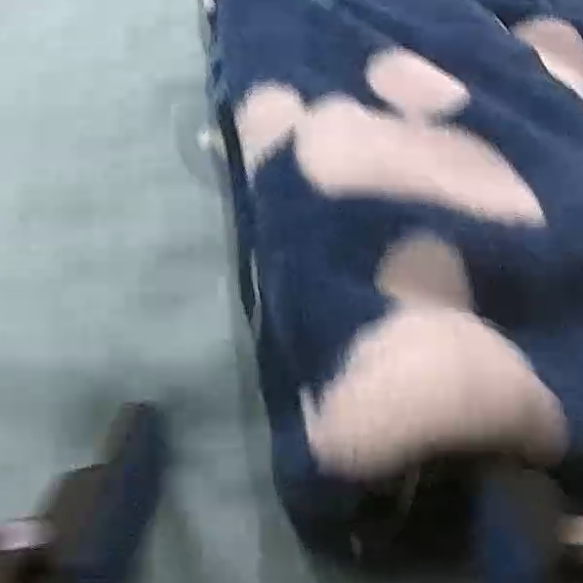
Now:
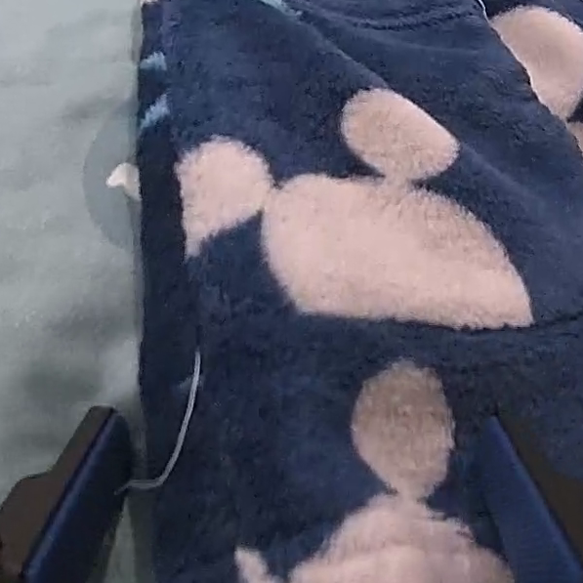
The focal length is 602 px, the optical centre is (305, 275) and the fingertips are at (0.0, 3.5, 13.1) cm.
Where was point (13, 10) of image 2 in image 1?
[90, 15]
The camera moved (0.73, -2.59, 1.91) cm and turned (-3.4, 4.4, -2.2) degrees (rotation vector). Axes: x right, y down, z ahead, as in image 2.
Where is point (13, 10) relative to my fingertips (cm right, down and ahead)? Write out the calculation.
Same point in image 1: (90, 15)
Lens distortion: too large to triangulate
Depth by eye ≈ 19.8 cm
Right of the camera ≈ -11.4 cm
Down from the camera ≈ -10.3 cm
Offset = (right, down, depth) - fingertips = (-11.4, -10.3, 19.8) - (0.0, 3.5, 13.1) = (-11.4, -13.8, 6.7) cm
Between the fingers? no
